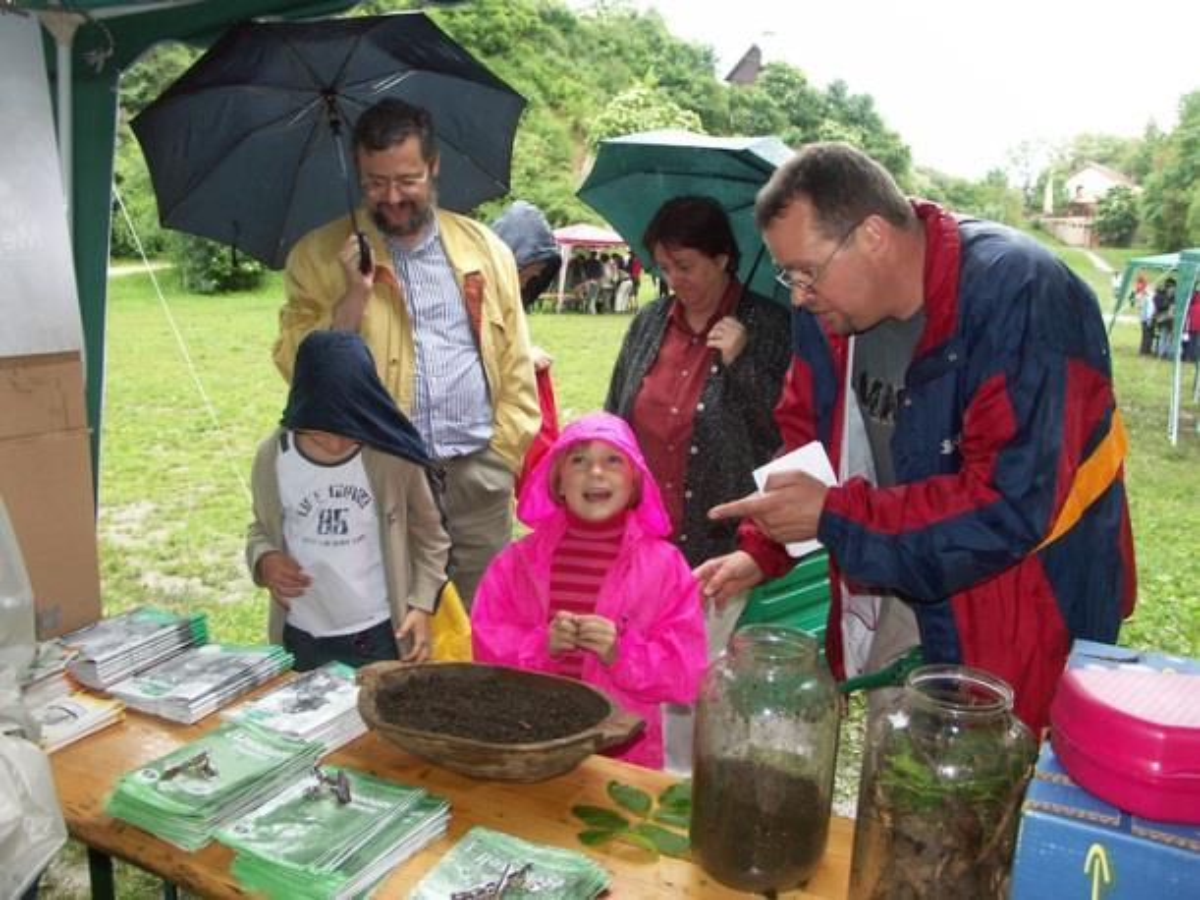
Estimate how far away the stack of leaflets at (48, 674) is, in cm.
185.5
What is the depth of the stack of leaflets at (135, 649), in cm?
201.2
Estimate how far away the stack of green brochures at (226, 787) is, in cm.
147.3
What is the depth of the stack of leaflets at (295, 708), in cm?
173.2
